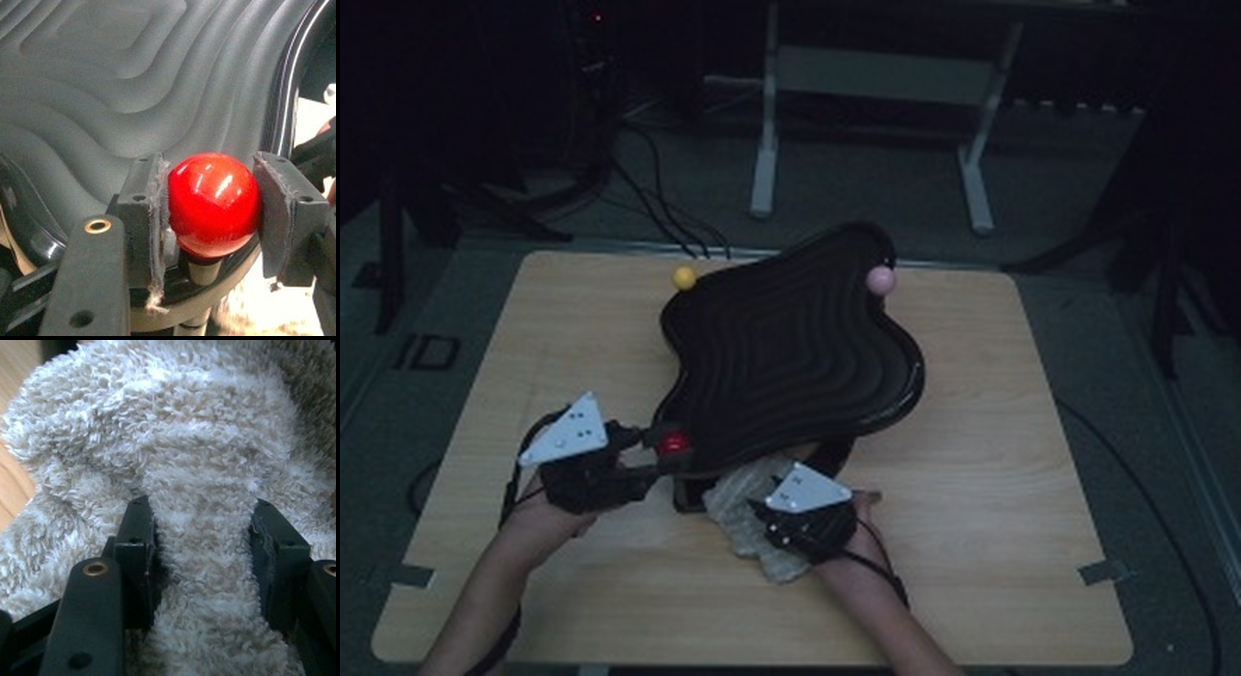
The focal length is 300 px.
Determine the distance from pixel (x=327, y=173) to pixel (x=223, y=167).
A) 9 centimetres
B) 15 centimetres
B)
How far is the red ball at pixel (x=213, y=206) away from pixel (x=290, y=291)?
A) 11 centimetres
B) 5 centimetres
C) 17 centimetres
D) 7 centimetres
C)
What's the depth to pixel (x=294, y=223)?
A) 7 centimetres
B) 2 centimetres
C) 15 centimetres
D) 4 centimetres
A)
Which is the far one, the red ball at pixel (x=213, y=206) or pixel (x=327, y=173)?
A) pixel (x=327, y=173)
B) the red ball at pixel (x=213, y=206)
A)
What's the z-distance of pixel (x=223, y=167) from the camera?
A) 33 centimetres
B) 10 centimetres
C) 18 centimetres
B)
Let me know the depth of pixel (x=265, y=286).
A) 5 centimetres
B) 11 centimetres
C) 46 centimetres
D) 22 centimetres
D)
